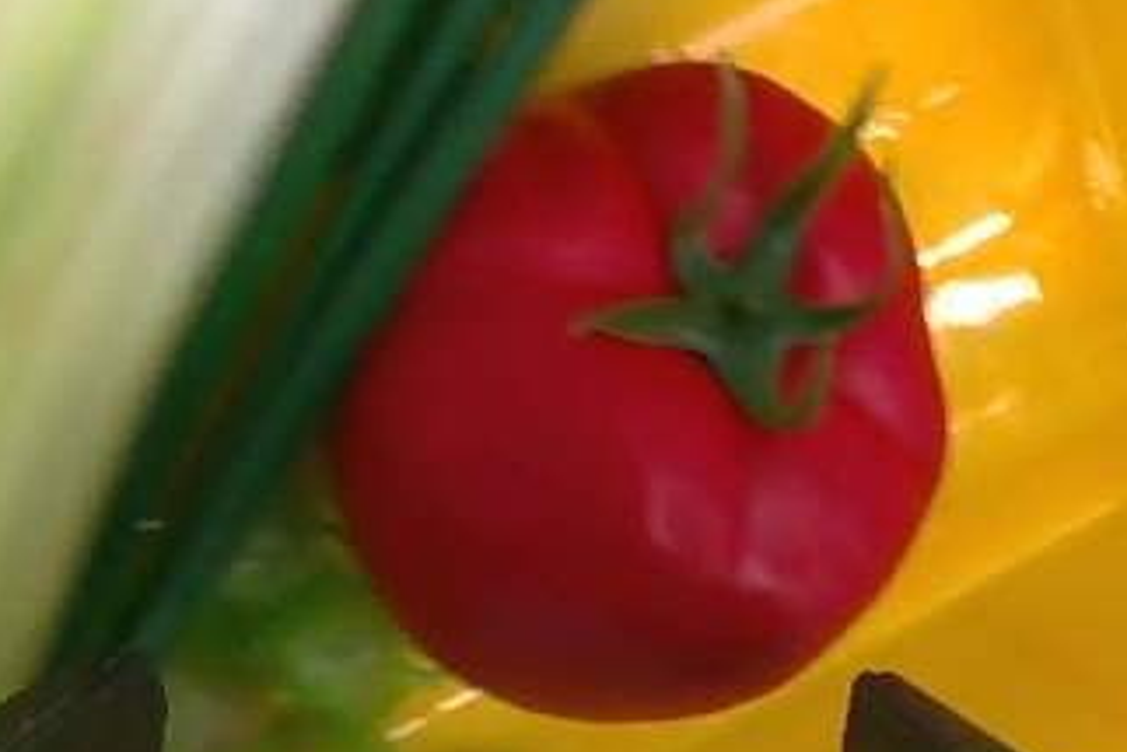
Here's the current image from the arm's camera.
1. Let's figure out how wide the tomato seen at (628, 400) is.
Approx. 7.1cm
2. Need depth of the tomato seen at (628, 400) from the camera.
Approx. 14.6cm
